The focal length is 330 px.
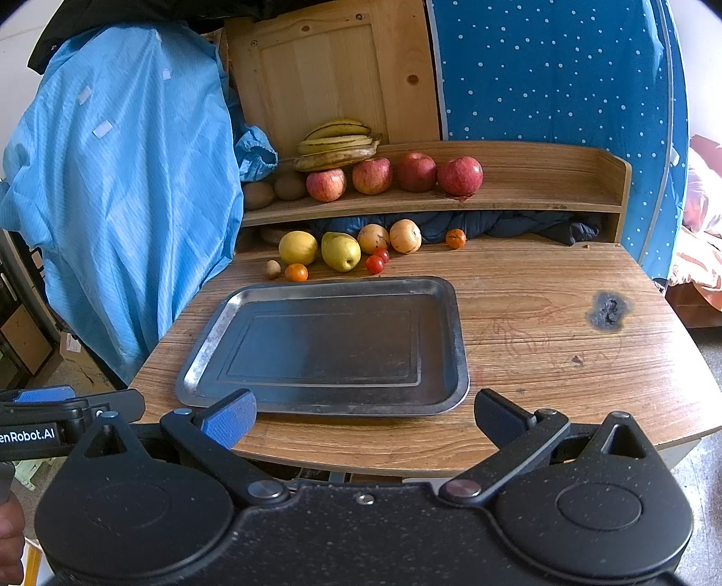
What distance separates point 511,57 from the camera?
15.24 inches

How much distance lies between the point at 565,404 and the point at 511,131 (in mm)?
458

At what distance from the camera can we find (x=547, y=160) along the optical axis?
19.24 inches

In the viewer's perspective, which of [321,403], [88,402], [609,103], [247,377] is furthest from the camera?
[609,103]

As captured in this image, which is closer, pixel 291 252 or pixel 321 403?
pixel 321 403

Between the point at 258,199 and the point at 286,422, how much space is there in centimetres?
41.4

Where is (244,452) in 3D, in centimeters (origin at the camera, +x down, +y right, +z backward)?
(13.0, -11.0, -27.7)

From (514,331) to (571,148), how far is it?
15.27 inches

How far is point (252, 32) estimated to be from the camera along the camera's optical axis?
42.8 centimetres

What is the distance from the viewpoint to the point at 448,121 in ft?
1.634

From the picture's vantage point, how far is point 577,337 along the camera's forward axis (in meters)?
0.320

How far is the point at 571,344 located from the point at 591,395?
6.9cm

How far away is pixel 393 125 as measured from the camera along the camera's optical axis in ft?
1.706

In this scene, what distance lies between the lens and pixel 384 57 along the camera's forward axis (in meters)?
0.441

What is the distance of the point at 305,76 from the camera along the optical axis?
19.06 inches

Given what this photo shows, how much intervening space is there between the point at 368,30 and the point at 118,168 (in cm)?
44.3

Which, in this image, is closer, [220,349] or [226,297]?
[220,349]

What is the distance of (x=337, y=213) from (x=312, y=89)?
24.5 cm

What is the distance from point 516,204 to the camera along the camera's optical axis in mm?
453

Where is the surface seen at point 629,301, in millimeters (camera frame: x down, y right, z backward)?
(-12, 346, -343)

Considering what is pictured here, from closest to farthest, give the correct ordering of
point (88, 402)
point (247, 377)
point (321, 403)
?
point (88, 402), point (321, 403), point (247, 377)

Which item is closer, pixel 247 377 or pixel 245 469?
pixel 245 469

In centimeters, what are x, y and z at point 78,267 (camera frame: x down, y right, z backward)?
(-6.9, -44.8, -38.4)
